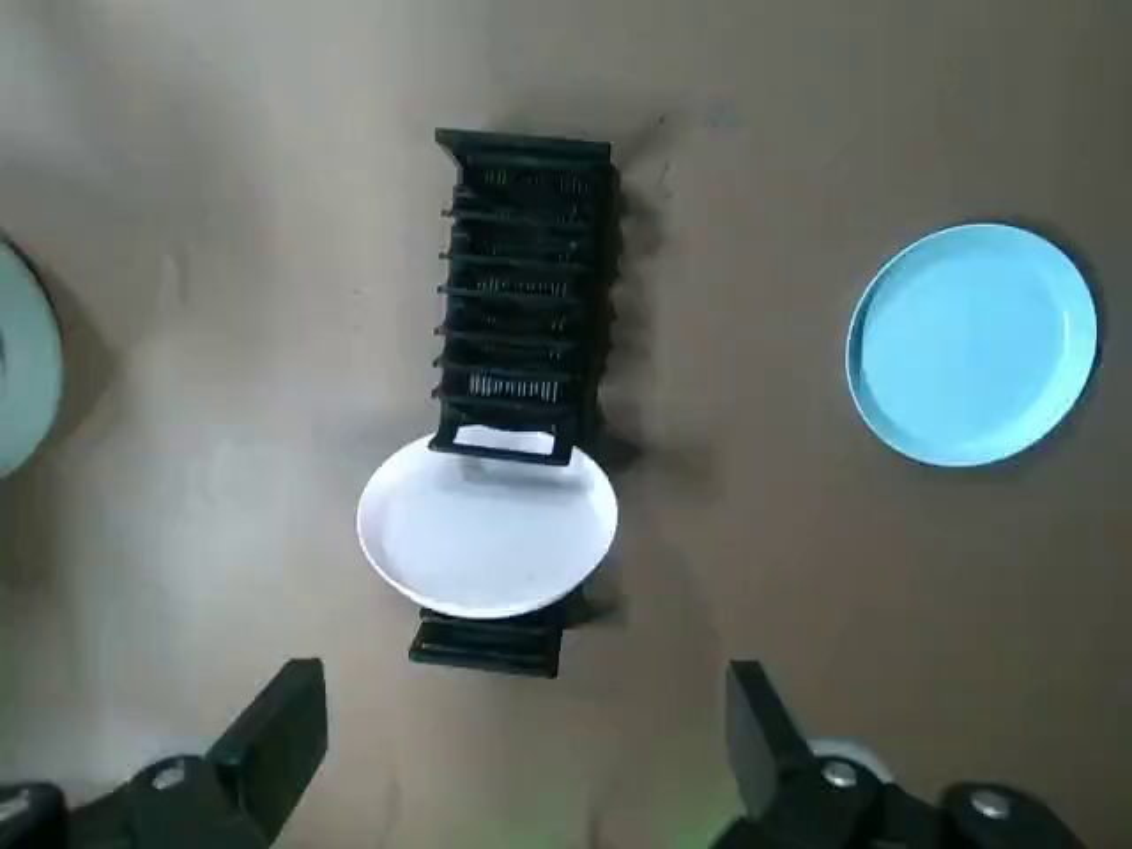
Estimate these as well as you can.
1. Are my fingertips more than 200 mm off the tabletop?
yes
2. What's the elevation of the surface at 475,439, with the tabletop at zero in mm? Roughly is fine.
around 43 mm
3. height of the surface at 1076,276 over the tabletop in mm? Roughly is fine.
around 19 mm
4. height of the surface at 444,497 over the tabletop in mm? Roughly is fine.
around 62 mm
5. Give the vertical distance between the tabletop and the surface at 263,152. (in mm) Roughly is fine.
around 0 mm
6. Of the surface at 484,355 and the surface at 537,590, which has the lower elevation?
the surface at 484,355
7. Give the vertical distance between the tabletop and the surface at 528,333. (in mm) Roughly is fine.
around 36 mm
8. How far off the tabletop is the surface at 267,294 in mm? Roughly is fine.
around 0 mm
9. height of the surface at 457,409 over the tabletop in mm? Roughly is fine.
around 36 mm
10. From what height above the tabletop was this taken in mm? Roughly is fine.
around 560 mm
